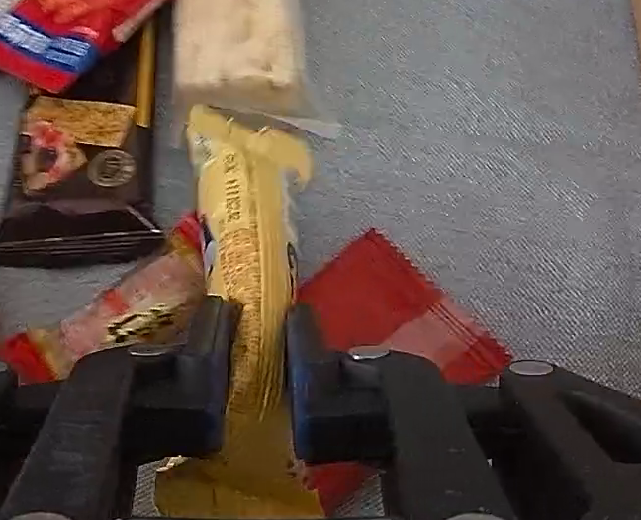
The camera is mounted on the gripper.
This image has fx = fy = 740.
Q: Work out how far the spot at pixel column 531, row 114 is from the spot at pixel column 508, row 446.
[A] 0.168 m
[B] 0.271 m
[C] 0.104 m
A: [A] 0.168 m
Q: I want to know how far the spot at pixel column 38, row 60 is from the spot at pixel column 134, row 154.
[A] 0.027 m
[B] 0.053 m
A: [B] 0.053 m
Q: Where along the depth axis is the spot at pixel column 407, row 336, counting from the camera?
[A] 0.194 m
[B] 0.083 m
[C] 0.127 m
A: [A] 0.194 m
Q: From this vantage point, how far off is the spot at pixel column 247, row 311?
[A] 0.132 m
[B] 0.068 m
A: [A] 0.132 m
